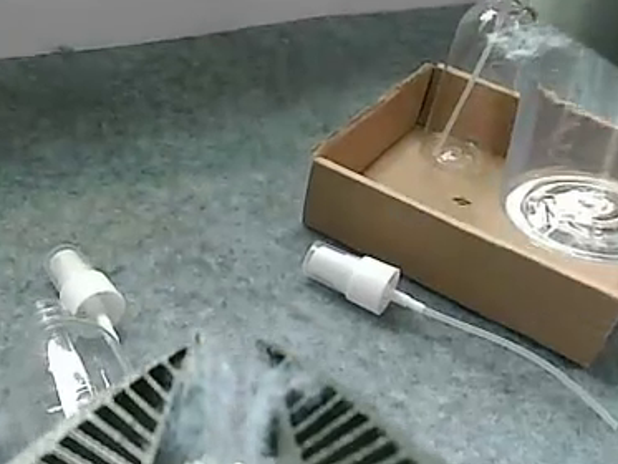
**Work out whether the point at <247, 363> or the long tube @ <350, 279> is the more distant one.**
long tube @ <350, 279>

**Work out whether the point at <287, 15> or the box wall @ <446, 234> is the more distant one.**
point at <287, 15>

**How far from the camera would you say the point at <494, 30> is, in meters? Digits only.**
0.411

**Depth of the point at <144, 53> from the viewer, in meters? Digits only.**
0.500

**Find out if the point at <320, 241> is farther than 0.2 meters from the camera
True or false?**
True

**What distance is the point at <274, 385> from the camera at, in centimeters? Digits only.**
11.8

